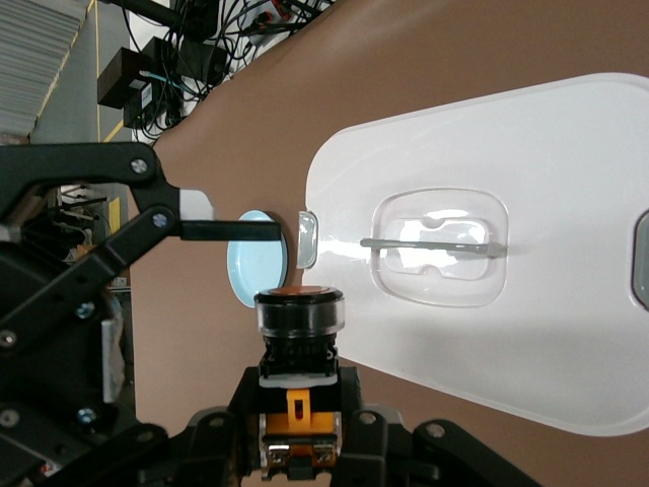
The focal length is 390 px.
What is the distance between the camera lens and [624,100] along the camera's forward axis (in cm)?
23.6

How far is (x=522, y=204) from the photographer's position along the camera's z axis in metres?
0.28

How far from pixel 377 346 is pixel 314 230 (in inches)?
5.57

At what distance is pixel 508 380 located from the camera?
281 mm

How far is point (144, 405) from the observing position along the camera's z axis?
3.670ft

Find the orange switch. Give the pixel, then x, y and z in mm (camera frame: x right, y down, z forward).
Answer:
(296, 349), at (-11, 37, 138)

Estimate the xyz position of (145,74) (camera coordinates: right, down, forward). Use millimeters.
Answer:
(-473, -444, 1014)

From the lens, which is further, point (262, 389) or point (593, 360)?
point (593, 360)

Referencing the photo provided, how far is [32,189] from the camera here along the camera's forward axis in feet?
0.47

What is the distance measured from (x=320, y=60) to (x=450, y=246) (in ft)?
1.52

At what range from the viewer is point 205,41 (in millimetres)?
901

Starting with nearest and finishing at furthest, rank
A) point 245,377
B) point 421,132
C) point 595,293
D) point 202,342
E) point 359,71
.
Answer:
point 245,377, point 595,293, point 421,132, point 359,71, point 202,342

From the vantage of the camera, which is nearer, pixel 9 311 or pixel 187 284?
pixel 9 311

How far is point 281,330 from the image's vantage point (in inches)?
5.41

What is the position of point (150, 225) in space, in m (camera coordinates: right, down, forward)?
(-0.069, -0.008, 0.152)

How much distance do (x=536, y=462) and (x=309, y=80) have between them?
61.2cm

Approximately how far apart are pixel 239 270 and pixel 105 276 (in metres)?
0.64

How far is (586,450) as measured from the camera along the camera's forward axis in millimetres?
364
